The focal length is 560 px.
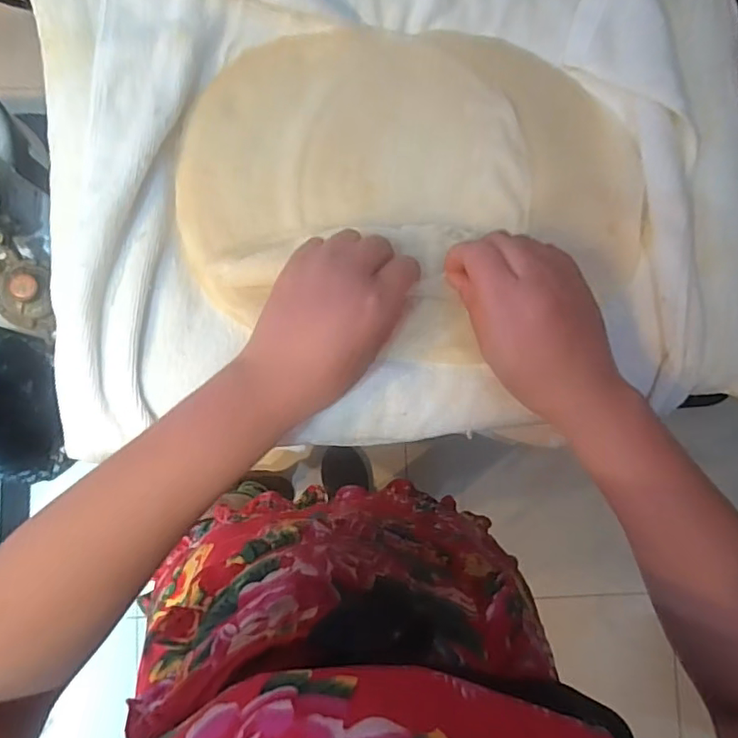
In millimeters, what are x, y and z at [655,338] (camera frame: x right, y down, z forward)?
(203, -22, 395)

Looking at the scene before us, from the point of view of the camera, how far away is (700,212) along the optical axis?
15.55 inches

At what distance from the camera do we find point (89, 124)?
14.76 inches

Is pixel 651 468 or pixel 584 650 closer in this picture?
pixel 651 468

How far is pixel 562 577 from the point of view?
1266 mm

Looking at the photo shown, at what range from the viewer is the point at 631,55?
1.331ft

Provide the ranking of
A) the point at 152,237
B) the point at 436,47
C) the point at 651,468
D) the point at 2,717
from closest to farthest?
the point at 2,717 < the point at 651,468 < the point at 152,237 < the point at 436,47

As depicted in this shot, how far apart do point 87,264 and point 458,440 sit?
40.36 inches

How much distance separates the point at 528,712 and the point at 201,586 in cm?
31.6

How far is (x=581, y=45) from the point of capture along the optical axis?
41.8 cm

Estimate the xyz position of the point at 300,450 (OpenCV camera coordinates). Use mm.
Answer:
(-157, 186, 1273)

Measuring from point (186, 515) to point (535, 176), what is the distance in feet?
1.07

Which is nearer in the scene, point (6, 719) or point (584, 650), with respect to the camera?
point (6, 719)

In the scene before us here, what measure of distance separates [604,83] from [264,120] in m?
0.25

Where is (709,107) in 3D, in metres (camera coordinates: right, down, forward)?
(0.246, -0.189, 0.403)

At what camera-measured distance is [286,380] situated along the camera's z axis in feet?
1.02

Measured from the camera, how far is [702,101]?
0.40 meters

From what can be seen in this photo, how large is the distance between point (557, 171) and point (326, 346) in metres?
0.23

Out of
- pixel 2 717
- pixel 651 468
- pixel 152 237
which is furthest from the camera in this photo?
pixel 152 237

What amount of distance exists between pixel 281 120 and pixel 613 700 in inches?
53.12

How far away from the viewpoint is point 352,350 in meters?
0.32

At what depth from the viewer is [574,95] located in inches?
16.50

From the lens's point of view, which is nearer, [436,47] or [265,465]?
[436,47]
